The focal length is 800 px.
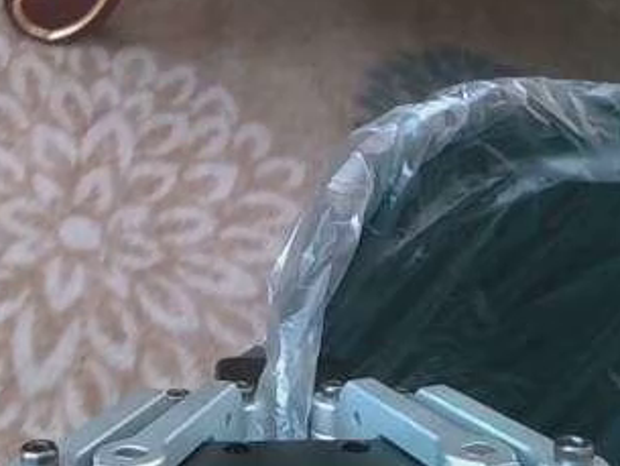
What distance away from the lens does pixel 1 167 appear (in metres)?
0.582

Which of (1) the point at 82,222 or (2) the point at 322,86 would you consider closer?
(1) the point at 82,222

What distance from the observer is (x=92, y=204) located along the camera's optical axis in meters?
0.599

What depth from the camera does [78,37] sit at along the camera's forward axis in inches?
26.86

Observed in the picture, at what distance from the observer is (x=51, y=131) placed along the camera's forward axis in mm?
622

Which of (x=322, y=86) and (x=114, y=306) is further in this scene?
(x=322, y=86)

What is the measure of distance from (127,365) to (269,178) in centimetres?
22.8

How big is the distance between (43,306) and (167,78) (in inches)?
10.45

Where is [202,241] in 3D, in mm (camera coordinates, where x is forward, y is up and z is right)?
(624, -6, -85)

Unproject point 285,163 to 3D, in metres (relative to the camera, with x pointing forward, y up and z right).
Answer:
(0.715, 0.062, -0.023)

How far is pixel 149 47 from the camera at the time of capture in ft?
2.384

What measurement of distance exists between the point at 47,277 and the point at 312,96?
1.131ft

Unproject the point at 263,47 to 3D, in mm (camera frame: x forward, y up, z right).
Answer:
(798, 187, -48)

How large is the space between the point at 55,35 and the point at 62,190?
0.162 meters

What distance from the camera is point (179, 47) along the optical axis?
74.5cm

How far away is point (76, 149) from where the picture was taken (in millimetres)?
622

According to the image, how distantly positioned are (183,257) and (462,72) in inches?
18.17

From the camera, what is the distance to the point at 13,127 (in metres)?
0.609

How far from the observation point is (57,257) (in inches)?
22.03

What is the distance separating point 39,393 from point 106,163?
7.97 inches
